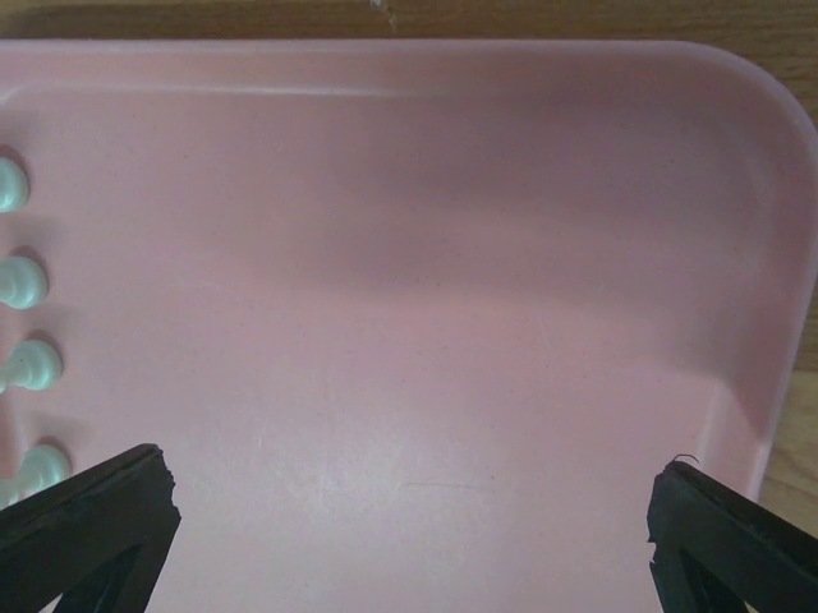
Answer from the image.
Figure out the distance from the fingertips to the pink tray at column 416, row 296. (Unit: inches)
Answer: 1.9 inches
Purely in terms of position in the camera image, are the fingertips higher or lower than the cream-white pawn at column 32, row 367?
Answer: Lower
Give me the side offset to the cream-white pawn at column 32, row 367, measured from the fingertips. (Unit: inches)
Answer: Left: 4.6 inches
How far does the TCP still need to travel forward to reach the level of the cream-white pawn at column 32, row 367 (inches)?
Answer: 2.1 inches
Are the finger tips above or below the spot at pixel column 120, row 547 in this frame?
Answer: Above
